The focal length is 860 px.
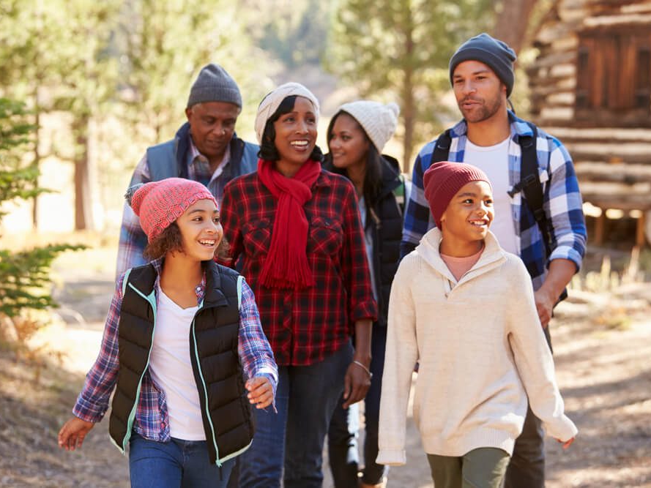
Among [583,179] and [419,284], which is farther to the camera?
[583,179]

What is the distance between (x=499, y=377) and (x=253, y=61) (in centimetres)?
1974

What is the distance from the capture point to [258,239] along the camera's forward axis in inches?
172

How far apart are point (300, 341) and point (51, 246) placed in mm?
3603

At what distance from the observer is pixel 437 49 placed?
71.6 ft

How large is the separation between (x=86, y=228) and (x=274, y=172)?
20.3 m

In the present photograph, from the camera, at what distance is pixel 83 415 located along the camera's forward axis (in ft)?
11.9

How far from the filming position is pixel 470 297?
12.2 feet

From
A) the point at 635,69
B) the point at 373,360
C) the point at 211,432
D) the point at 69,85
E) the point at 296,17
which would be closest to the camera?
the point at 211,432

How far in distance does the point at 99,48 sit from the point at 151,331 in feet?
65.7

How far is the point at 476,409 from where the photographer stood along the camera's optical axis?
366cm

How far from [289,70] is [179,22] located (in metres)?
56.6

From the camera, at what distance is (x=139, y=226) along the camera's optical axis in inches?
195

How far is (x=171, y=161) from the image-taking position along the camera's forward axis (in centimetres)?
504

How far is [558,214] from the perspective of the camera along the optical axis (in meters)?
4.46

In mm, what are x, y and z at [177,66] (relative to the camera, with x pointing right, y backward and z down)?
(-3598, -20983, -4328)

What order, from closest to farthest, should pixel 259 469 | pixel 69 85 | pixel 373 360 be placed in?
pixel 259 469, pixel 373 360, pixel 69 85

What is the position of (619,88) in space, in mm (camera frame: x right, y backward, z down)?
(5418, -15916, -2871)

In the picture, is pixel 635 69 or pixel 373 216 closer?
pixel 373 216

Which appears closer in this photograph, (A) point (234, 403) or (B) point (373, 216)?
(A) point (234, 403)

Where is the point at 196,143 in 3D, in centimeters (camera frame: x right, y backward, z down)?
(-76, -512, -60)

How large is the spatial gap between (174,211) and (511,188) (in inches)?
70.5

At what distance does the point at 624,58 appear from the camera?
15.9m
